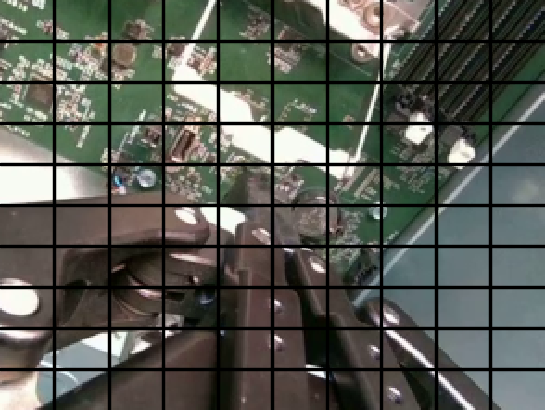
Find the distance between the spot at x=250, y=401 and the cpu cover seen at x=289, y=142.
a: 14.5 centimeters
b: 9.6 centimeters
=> a
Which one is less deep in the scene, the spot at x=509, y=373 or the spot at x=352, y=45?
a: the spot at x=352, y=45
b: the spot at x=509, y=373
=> b
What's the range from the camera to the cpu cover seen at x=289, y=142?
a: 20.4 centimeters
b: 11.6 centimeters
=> a
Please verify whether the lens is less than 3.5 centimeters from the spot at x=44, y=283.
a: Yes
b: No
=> b
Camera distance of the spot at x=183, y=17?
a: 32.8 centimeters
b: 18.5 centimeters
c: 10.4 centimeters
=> b
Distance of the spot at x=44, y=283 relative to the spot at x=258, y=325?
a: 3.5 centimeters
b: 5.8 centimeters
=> a
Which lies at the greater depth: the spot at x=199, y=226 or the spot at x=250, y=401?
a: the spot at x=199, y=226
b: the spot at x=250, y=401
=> a
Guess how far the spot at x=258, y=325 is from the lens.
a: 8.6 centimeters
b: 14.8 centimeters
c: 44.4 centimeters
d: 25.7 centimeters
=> a
